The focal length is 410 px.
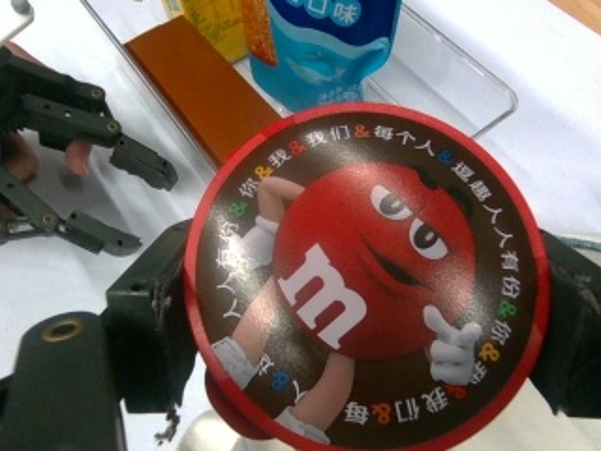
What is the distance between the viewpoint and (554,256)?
0.079 metres

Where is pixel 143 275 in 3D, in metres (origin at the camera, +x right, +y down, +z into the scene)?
(-0.028, 0.009, 0.073)

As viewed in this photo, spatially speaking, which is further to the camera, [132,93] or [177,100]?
[132,93]

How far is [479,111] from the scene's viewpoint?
1.010ft

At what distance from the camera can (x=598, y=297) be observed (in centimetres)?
6.5

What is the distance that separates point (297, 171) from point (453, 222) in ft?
0.104

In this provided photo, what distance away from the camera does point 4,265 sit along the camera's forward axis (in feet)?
0.880

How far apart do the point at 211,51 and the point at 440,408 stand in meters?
0.248

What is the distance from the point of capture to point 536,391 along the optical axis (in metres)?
0.224

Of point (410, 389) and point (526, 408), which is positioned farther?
point (526, 408)

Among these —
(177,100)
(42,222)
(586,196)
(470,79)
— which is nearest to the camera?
(42,222)

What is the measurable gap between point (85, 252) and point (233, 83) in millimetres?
147

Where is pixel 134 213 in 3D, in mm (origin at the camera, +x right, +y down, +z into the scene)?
(-113, -8, 281)

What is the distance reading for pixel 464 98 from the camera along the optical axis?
1.028ft

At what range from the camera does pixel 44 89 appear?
22.8 cm

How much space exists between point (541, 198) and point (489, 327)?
0.246m

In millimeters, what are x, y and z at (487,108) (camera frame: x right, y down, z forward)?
(144, -90, 309)

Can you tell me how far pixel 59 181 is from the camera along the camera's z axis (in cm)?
29.1

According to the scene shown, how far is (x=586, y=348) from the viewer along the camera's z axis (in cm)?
6.7

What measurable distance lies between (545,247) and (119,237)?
20.4 cm

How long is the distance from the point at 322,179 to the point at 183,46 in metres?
0.222

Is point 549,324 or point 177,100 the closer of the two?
point 549,324

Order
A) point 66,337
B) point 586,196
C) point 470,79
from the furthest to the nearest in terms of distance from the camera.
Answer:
1. point 470,79
2. point 586,196
3. point 66,337
